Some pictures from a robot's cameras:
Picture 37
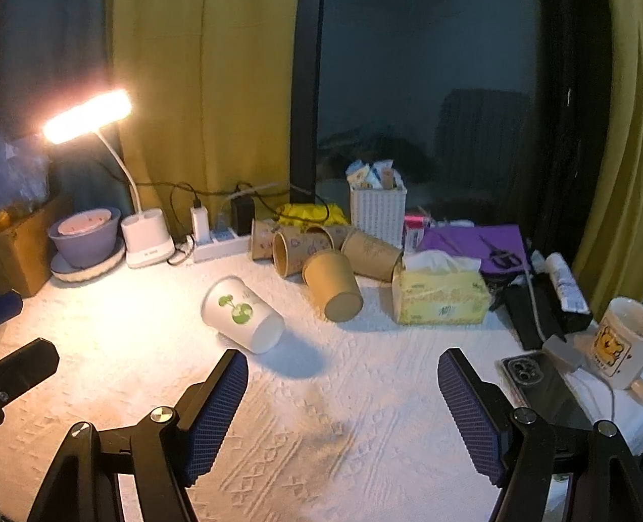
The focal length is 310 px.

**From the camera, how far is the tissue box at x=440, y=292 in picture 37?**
36 cm

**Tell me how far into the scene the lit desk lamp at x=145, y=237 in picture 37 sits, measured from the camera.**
54 cm

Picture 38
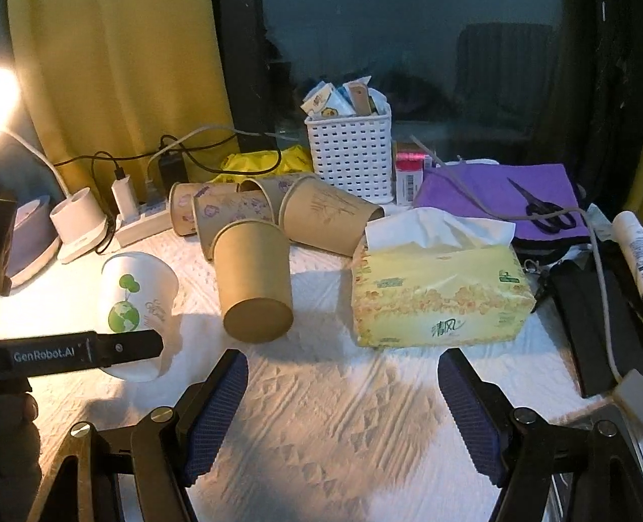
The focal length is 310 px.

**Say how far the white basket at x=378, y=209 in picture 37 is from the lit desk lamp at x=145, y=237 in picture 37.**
45 cm

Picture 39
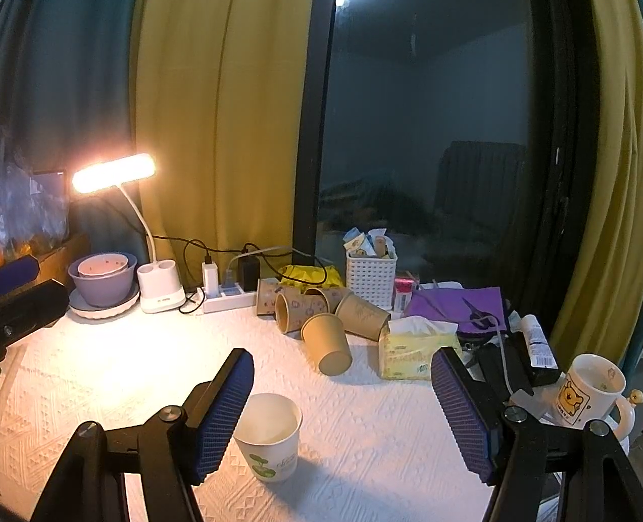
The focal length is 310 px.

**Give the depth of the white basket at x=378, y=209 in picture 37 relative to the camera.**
55 cm

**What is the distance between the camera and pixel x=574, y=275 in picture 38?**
19 cm

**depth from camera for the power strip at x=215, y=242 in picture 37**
56 cm

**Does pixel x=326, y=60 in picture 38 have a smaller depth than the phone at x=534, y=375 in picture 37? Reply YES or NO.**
NO

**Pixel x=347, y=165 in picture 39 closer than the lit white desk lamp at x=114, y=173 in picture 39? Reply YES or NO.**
NO

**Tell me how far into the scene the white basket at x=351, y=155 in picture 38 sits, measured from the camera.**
35 cm

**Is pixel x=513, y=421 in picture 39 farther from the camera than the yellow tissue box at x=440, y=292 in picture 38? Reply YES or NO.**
NO

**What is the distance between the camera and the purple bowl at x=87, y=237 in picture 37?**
44 cm

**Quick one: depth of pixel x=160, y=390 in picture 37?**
28 cm

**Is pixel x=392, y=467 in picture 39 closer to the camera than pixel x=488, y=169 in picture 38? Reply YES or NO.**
YES

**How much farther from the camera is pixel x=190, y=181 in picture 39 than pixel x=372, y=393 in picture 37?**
30 cm

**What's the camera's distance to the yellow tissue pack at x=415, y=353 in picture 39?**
42 cm

